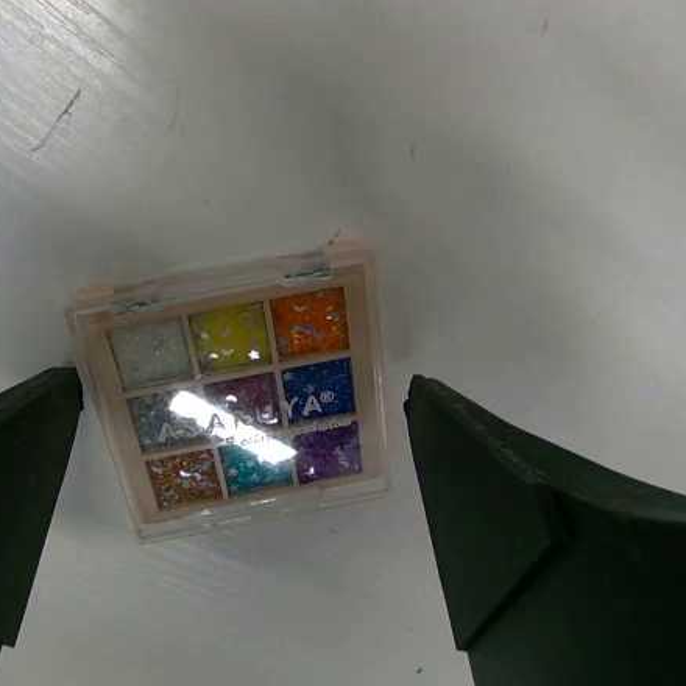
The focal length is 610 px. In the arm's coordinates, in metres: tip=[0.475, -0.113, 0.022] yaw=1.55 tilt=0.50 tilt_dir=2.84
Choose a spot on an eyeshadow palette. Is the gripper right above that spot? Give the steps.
Eyeshadow palette: at (234, 412)
Where the gripper would land: (236, 375)
Error right in the picture: about -0.001 m
Error up in the picture: about -0.011 m
Picture right, in the arm's axes = (cos(yaw), sin(yaw)) = (cos(1.55), sin(1.55)) = (0.021, 1.000)
Picture up, in the arm's axes = (-sin(yaw), cos(yaw)) = (-1.000, 0.021)
Move = error right * picture right + error up * picture up = -0.001 * (0.021, 1.000) + (-0.011) * (-1.000, 0.021) = (0.011, -0.001) m
New position = tip + move = (0.475, -0.113) + (0.011, -0.001) = (0.486, -0.114) m
Distance to move = sqrt(0.011^2 + (-0.001)^2) = 0.011 m
Lined up (within 0.02 m)? 0.011 < 0.02, so yes
